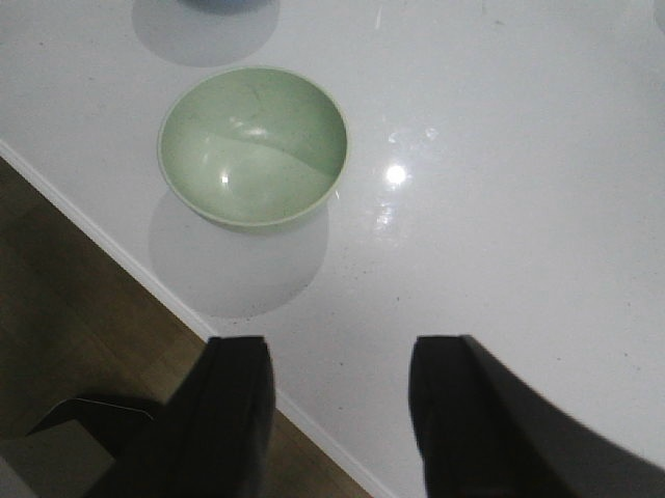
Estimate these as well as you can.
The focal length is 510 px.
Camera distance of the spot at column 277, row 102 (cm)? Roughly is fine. ~40 cm.
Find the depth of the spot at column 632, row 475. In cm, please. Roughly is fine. ~7 cm.
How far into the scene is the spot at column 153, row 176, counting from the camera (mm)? ~413 mm.
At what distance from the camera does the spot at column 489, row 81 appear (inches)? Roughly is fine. ~19 in.
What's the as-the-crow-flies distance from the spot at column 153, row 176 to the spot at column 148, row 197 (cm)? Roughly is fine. ~2 cm.
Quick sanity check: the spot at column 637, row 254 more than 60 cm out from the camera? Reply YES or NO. NO.
